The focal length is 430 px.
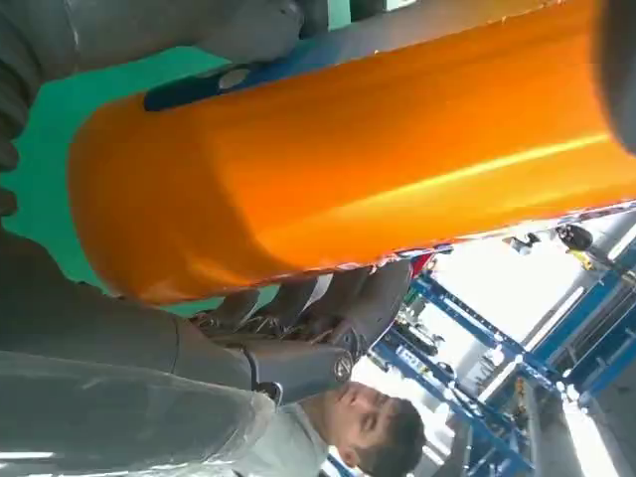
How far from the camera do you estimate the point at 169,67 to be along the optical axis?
0.961 ft

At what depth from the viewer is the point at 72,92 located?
24.5 cm

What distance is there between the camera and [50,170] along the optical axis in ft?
0.863

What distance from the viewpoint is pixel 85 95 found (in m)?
0.254

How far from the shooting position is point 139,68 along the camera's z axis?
27.4cm
